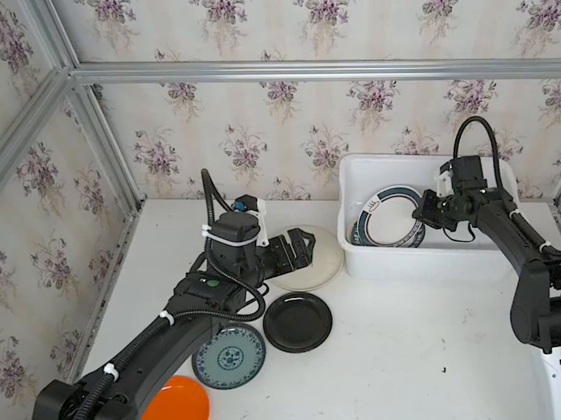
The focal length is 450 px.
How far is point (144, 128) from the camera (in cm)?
113.7
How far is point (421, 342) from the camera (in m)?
0.97
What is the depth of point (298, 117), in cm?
111.7
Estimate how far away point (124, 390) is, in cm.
44.7
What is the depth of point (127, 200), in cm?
121.7
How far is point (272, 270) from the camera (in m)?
0.75
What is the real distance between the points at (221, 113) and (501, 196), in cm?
69.8
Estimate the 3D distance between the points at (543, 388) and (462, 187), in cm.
39.4
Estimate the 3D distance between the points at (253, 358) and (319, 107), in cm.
60.8
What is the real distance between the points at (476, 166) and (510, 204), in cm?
12.6
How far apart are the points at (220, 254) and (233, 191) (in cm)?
63.7
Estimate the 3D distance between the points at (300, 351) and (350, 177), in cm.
45.5
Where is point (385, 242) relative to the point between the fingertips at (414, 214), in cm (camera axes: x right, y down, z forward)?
-6.7, 6.8, 2.2
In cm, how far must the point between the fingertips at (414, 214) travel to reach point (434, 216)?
10.6
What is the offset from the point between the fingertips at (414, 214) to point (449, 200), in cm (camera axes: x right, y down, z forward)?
4.9, -1.9, -13.5
